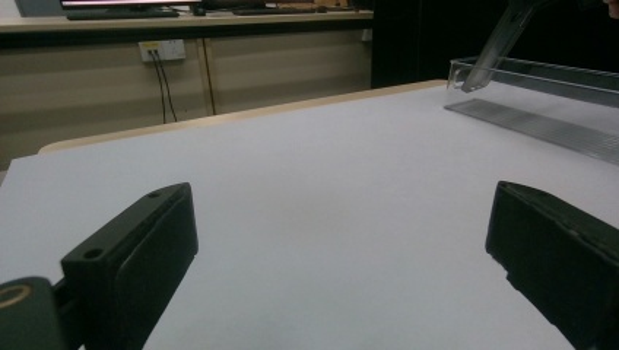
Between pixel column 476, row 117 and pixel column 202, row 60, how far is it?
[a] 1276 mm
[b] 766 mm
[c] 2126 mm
[a] 1276 mm
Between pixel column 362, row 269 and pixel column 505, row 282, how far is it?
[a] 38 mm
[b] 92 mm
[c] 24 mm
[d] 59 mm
[b] 92 mm
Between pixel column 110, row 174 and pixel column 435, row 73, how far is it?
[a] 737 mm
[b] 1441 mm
[b] 1441 mm
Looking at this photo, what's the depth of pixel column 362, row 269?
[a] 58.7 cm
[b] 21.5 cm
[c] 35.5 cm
[b] 21.5 cm
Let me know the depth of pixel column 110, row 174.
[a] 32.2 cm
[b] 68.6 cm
[a] 32.2 cm
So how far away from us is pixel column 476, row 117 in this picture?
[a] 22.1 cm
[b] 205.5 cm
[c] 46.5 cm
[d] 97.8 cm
[c] 46.5 cm
